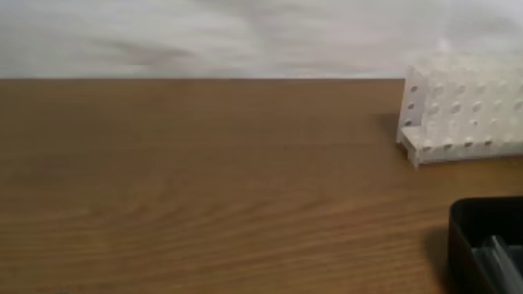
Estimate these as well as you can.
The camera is 254 millimeters above the table.
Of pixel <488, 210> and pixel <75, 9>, pixel <75, 9> is higher.
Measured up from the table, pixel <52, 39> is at 46 millimeters.
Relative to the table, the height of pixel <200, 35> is 53 millimeters.
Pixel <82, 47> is 37 millimeters above the table.
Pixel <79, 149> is 0 millimeters above the table.
